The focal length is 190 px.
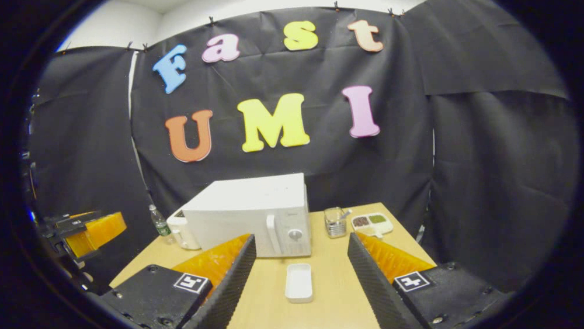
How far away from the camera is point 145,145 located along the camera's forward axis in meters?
0.907

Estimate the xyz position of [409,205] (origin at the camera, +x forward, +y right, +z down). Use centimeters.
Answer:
(98.2, 74.2, 29.4)

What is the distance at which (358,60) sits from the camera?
847 mm

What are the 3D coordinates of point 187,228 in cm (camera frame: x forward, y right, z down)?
(59.2, -40.2, 27.8)

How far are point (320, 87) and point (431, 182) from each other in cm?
94.0

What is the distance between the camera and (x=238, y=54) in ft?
2.810

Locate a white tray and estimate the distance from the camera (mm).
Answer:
[299,283], 444 mm

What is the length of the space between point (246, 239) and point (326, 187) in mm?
890

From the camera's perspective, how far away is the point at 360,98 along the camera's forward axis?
0.885 meters

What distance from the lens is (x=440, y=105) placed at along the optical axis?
736mm

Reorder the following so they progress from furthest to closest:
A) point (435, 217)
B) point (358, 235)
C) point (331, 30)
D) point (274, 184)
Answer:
point (435, 217) → point (331, 30) → point (274, 184) → point (358, 235)

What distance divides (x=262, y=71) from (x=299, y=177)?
27.01 inches

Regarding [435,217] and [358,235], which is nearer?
[358,235]

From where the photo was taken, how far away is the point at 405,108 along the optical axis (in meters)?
0.866

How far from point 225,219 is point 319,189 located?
1.923 ft

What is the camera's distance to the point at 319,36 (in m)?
0.828

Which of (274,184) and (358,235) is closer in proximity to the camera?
(358,235)

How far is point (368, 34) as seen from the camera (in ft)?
2.593
